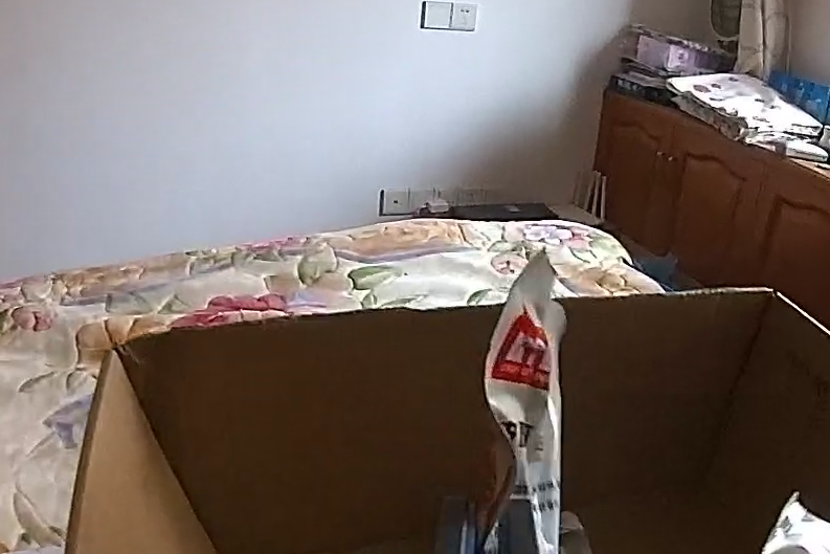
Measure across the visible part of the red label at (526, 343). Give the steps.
True span ≈ 1.4 cm
Endpoints: (519, 383), (532, 319)
Apparent span = √((532 − 519)² + (383 − 319)²) = 65 px
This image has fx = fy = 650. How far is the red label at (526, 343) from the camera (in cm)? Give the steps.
Depth = focal length × true span ÷ apparent span = 650 × 1.4 ÷ 65 = 14.0 cm
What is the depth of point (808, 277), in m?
1.43
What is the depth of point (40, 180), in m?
1.46
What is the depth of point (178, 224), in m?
1.73
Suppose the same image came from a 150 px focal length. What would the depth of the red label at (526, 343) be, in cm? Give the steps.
Depth = focal length × true span ÷ apparent span = 150 × 1.4 ÷ 65 = 3.2 cm
